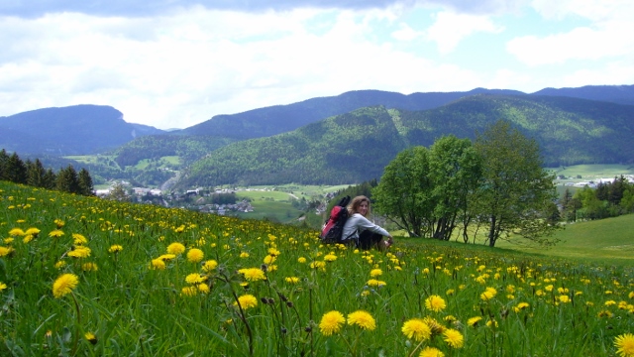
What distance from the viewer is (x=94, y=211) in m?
7.48

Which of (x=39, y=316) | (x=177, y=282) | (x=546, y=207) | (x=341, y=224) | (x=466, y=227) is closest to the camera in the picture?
(x=39, y=316)

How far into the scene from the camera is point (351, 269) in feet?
16.1

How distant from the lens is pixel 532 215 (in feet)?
139

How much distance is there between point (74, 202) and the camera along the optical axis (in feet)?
32.3

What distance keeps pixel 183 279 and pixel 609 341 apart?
3553 millimetres

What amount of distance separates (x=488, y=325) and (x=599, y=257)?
40736 millimetres

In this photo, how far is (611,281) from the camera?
34.4 feet

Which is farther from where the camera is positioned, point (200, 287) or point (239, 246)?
point (239, 246)

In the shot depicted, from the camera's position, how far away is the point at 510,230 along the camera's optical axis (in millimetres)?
45750

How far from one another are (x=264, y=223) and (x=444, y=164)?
37710mm

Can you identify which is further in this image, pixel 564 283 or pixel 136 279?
pixel 564 283

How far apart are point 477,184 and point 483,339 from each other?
46743mm

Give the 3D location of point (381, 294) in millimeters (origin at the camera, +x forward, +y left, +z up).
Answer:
(3701, -569, -1012)

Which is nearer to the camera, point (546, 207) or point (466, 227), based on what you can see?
point (546, 207)

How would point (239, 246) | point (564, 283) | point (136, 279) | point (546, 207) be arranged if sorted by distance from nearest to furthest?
point (136, 279), point (239, 246), point (564, 283), point (546, 207)

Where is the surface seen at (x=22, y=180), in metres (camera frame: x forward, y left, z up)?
(57.31, 40.02, -0.34)

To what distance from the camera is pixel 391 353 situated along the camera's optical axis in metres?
2.01

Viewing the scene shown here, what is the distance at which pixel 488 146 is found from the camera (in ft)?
146

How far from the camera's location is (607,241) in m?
54.7

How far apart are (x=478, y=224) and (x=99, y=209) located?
43671 millimetres

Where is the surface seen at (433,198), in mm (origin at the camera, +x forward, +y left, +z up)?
(49500, -13650, -2381)

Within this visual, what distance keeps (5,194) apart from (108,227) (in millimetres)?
5838
